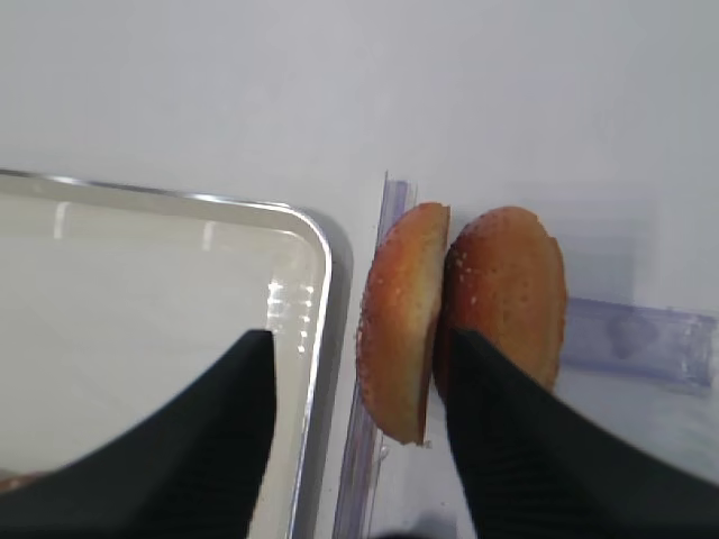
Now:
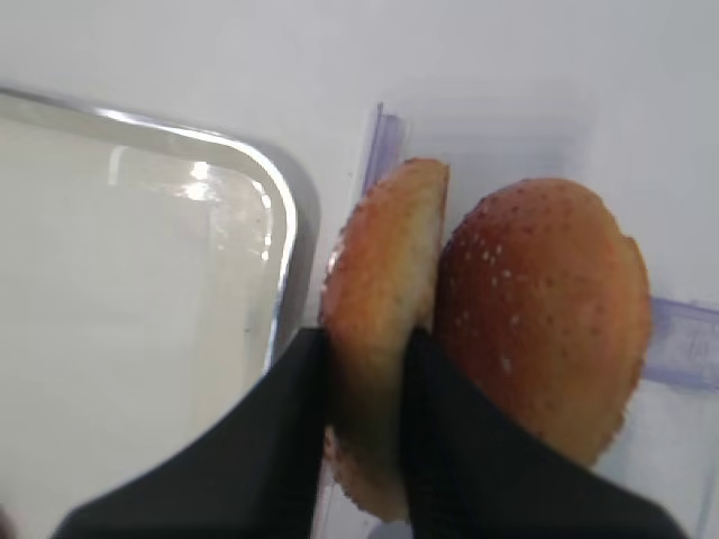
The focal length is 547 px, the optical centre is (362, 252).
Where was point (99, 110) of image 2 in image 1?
[196, 196]
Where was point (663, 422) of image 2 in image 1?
[659, 417]
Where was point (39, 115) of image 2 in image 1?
[156, 203]
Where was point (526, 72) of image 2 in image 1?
[498, 140]
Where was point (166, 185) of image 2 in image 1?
[240, 246]
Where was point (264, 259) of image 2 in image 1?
[310, 294]
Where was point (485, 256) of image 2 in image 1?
[457, 261]
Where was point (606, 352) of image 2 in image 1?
[534, 313]
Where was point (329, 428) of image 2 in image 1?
moved
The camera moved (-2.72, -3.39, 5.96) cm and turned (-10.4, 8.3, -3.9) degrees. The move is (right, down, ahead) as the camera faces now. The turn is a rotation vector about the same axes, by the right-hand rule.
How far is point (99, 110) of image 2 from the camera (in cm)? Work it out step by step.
Match in image 1: (196, 196)
Lens distortion: small
Corrected for the turn = (196, 196) rotated by (10.4, -8.3, 3.9) degrees = (104, 71)
Shift in y = 71 − 110 = -39 px
Pixels from centre = 71 − 252 = -181 px
Depth = (focal length × move down − pixels from centre × move ahead) ÷ shift = (547 × (-3.39) − (-181) × 5.96) ÷ (-39) = (-1854.33 − (-1078.76)) ÷ (-39) = -775.57 ÷ (-39) = 19.9 cm
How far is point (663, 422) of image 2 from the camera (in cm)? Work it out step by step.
Match in image 1: (659, 417)
Lens distortion: small
Corrected for the turn = (659, 417) rotated by (10.4, -8.3, 3.9) degrees = (547, 322)
Shift in x = 547 − 663 = -116 px
Pixels from centre = 547 − 362 = 185 px
Depth = (focal length × move right − pixels from centre × move ahead) ÷ shift = (547 × (-2.72) − 185 × 5.96) ÷ (-116) = (-1487.84 − 1102.6) ÷ (-116) = -2590.44 ÷ (-116) = 22.3 cm
